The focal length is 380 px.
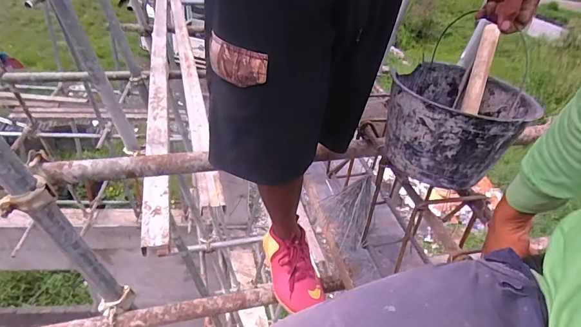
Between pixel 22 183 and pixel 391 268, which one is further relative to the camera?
pixel 391 268

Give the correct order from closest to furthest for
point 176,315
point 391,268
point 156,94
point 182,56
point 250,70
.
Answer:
1. point 250,70
2. point 176,315
3. point 391,268
4. point 156,94
5. point 182,56

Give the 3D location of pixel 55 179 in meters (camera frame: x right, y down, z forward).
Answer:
(-0.458, 0.031, 0.734)

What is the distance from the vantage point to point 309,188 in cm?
123.3

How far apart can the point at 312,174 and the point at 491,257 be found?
843mm

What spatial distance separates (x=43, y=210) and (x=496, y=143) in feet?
2.662

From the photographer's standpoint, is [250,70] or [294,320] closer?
[294,320]

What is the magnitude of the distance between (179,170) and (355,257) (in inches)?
20.54

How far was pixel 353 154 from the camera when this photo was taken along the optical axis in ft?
3.023

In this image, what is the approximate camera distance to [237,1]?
0.527 metres

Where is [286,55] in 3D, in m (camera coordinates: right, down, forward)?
(-0.007, -0.170, 0.592)

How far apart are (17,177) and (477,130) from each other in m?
0.768

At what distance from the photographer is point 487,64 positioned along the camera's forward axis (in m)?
0.725

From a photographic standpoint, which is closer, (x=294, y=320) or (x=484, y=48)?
(x=294, y=320)

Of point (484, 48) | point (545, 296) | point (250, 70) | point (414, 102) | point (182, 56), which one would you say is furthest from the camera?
point (182, 56)

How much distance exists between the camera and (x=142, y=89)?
5.684 ft

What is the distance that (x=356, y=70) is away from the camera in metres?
0.639

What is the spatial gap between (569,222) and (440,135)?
23.5 cm

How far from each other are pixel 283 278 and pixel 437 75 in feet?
1.846

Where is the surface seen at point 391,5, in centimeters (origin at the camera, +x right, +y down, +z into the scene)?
(15.0, -23.6, 56.3)

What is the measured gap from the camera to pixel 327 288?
1.017 metres

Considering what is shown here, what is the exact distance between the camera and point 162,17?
204.3 cm

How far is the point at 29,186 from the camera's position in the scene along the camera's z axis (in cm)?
66.3
